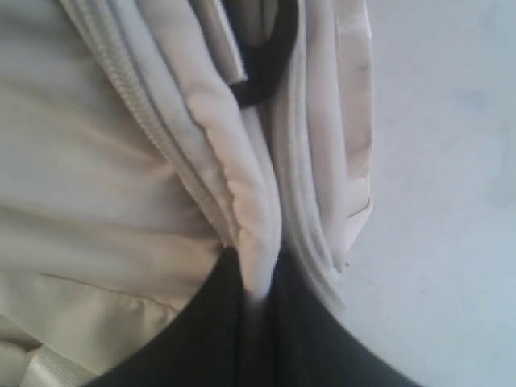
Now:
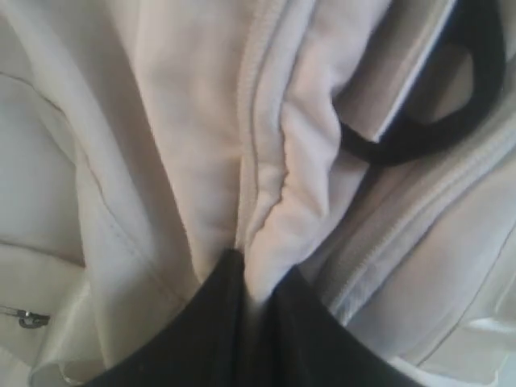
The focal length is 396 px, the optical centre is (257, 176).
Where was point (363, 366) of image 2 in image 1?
on the gripper
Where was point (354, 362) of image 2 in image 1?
on the gripper
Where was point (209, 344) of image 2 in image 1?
on the gripper
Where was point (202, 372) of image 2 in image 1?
on the gripper
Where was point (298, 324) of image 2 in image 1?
on the gripper
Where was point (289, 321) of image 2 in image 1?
on the gripper
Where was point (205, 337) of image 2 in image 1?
on the gripper
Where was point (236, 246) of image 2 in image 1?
moved
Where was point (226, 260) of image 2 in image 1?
on the gripper
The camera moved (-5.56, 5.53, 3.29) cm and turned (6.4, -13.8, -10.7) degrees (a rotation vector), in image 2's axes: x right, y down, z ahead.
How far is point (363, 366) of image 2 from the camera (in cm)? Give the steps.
Match in image 1: it moves with the camera, so can't triangulate
Depth by eye ≈ 6.4 cm
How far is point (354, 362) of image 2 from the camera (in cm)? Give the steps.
Match in image 1: it moves with the camera, so can't triangulate
Depth by eye ≈ 6.5 cm
